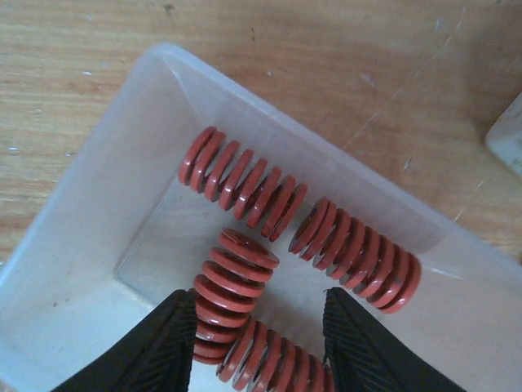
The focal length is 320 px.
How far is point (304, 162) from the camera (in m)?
0.112
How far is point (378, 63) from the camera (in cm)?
16.4
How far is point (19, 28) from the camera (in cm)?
16.4
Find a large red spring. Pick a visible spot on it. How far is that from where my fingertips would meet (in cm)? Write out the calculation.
Where the fingertips would meet: at (261, 303), depth ≈ 9.6 cm
Large red spring: at (258, 196), depth ≈ 13.2 cm
Forward = object depth − fingertip depth = 13.2 − 9.6 = 3.6 cm
Right of the fingertips ≈ -0.1 cm
Down from the fingertips ≈ -3.2 cm
Straight-line distance = √(forward² + right² + down²) = √(3.6² + (-0.1)² + (-3.2)²) = 4.8 cm
